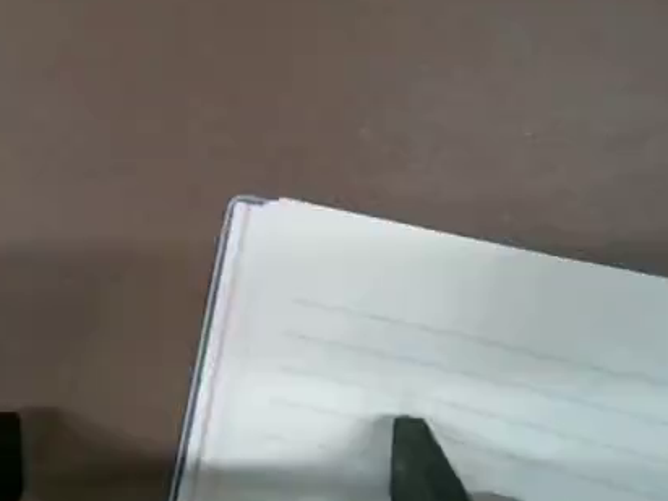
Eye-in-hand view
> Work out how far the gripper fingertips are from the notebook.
3.5 inches
